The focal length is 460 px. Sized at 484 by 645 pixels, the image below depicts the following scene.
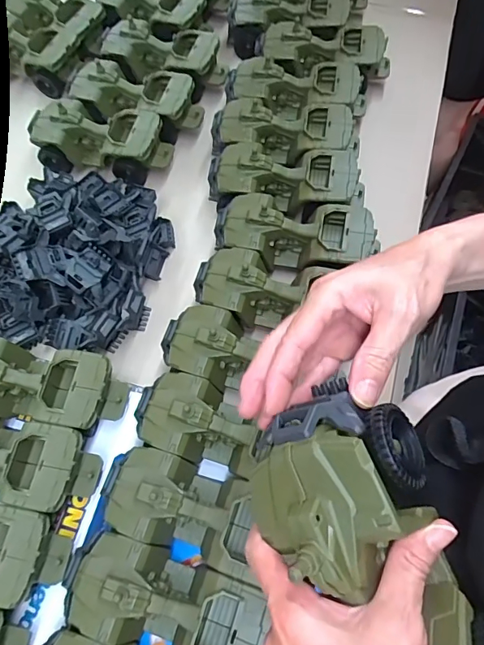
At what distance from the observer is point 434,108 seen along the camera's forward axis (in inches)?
33.15

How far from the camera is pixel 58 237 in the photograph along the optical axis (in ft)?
1.903

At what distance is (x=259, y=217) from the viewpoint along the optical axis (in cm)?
52.2

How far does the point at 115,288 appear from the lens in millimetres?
546

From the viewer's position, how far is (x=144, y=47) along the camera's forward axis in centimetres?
66.1

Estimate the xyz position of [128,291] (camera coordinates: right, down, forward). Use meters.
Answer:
(-0.133, -0.037, 0.538)

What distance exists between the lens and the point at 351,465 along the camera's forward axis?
212 millimetres

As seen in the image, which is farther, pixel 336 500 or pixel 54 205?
pixel 54 205

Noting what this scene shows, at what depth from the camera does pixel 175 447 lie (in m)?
0.438

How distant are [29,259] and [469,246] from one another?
46.4cm

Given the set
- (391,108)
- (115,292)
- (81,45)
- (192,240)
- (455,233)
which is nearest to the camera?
(455,233)

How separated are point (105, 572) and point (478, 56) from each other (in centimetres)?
104.1

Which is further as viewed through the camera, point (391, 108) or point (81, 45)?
point (391, 108)

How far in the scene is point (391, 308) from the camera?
0.250 m

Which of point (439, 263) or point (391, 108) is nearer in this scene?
point (439, 263)

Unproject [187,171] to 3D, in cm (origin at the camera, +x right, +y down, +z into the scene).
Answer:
(-7.9, -21.6, 65.6)

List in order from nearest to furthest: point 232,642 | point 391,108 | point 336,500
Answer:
point 336,500 → point 232,642 → point 391,108

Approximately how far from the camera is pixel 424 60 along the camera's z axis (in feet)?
2.578

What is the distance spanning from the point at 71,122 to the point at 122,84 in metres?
0.090

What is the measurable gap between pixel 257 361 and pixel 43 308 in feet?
1.207

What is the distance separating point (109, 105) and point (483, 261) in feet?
1.837

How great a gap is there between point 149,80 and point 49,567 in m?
0.593

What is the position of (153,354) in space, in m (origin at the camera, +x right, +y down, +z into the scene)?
(-0.108, 0.039, 0.558)
